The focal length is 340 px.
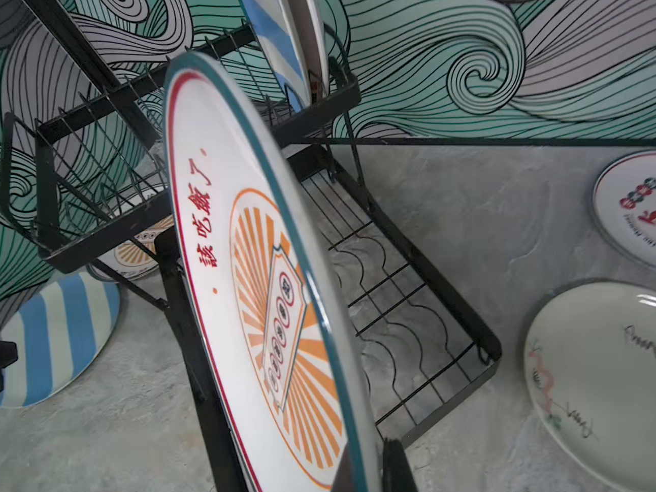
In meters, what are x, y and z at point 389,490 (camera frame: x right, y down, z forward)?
(0.013, 0.046, 0.066)

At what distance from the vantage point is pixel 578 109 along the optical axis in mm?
500

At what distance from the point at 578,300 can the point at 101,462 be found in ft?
1.911

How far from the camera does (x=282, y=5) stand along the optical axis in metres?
0.240

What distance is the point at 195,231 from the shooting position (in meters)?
0.207

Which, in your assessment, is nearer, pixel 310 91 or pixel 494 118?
pixel 310 91

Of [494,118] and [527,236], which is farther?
[494,118]

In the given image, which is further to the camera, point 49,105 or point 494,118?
point 49,105

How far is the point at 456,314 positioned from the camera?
366 mm

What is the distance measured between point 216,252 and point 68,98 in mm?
723

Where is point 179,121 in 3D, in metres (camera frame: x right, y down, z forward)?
(-0.062, -0.050, 0.160)

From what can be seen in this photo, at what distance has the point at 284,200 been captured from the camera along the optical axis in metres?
0.070

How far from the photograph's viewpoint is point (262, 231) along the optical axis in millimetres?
142

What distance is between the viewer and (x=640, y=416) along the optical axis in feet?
0.935

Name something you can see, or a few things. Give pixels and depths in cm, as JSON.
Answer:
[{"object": "orange sunburst plate", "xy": [261, 300], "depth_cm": 16.5}]

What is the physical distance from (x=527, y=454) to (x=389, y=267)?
0.251m

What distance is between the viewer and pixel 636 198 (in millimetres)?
411

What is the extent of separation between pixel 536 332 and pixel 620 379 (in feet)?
0.285
